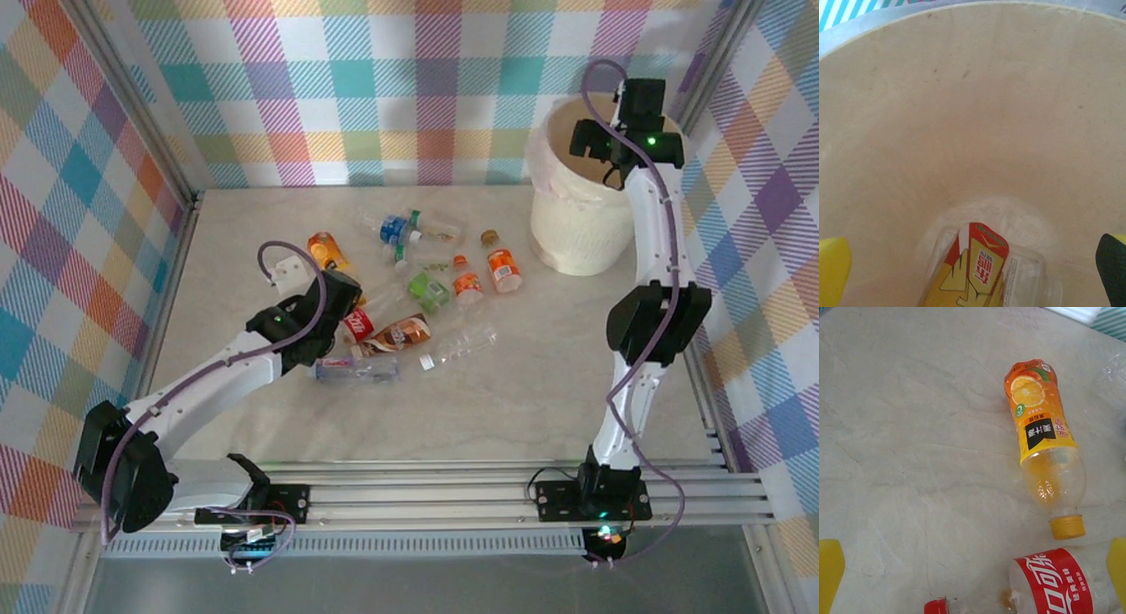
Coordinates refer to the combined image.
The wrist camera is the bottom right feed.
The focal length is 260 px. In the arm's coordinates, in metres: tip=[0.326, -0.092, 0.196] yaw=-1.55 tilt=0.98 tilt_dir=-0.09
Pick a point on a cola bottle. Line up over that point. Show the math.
Cola bottle: pixel (1058, 584)
Going straight down, the gripper lands at: (944, 585)
Error right in the picture ≈ 0.083 m
Error up in the picture ≈ -0.004 m
Picture right, in the arm's axes = (cos(yaw), sin(yaw)) = (cos(-1.55), sin(-1.55)) = (0.021, -1.000)
Picture up, in the arm's axes = (-sin(yaw), cos(yaw)) = (1.000, 0.021)
Move = error right · picture right + error up · picture up = 0.083 · (0.021, -1.000) + (-0.004) · (1.000, 0.021) = (-0.002, -0.083) m
New position = tip + move = (0.326, -0.092) + (-0.002, -0.083) = (0.324, -0.175) m
Length of the move = √((-0.002)² + (-0.083)²) = 0.083 m
Already lined up (within 0.02 m)? 0.083 ≥ 0.02, so no
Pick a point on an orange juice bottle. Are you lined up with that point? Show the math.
Orange juice bottle: pixel (1044, 442)
Going straight down, the gripper lands at: (944, 585)
Error right in the picture ≈ 0.090 m
Error up in the picture ≈ 0.123 m
Picture right, in the arm's axes = (cos(yaw), sin(yaw)) = (cos(-1.55), sin(-1.55)) = (0.021, -1.000)
Picture up, in the arm's axes = (-sin(yaw), cos(yaw)) = (1.000, 0.021)
Move = error right · picture right + error up · picture up = 0.090 · (0.021, -1.000) + 0.123 · (1.000, 0.021) = (0.125, -0.087) m
New position = tip + move = (0.326, -0.092) + (0.125, -0.087) = (0.451, -0.179) m
Length of the move = √(0.125² + (-0.087)²) = 0.152 m
Lined up (within 0.02 m)? 0.152 ≥ 0.02, so no
